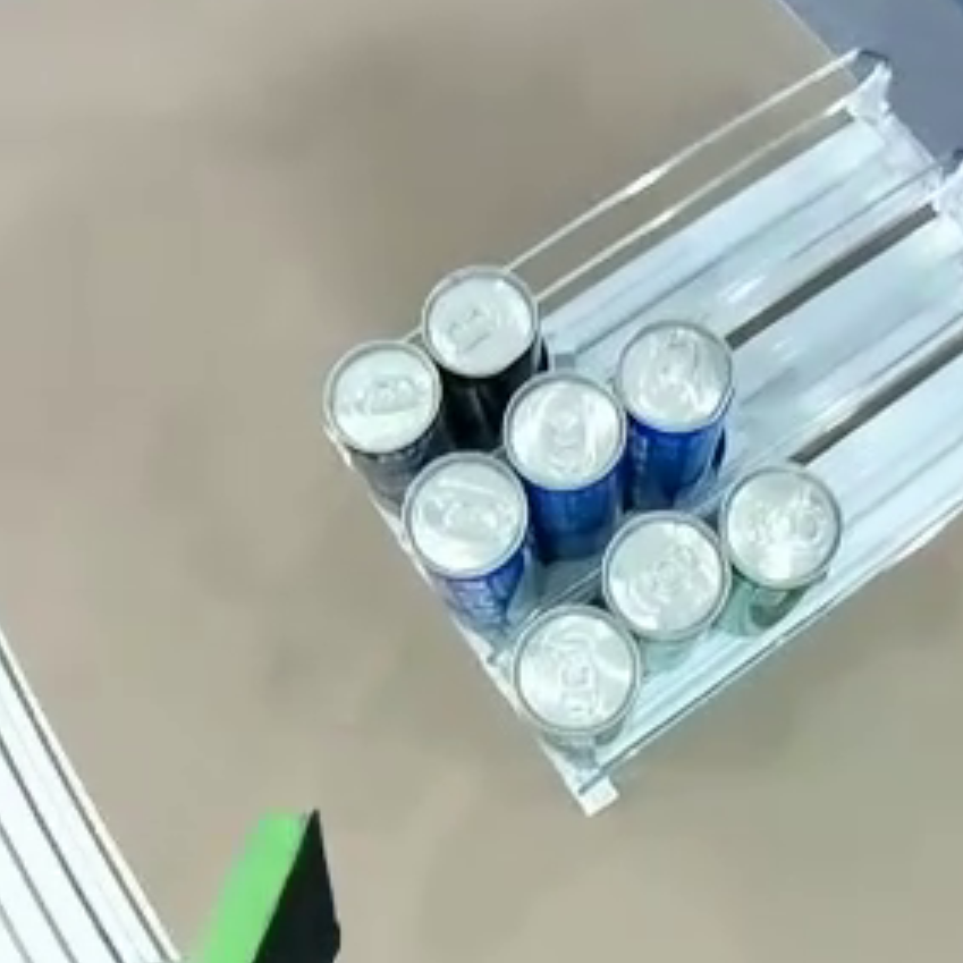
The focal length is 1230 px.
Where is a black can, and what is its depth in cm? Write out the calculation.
Location: (478, 318)
Edges: (439, 371), (540, 341)
Span in pixels = √((540 - 439)² + (371 - 341)²) = 105 px
Real span ≈ 4.6 cm
Depth = focal length × real span / span in pixels = 1230 × 4.6 / 105 = 53.9 cm
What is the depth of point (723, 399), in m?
0.514
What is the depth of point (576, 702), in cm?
47.9
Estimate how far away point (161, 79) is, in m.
0.707
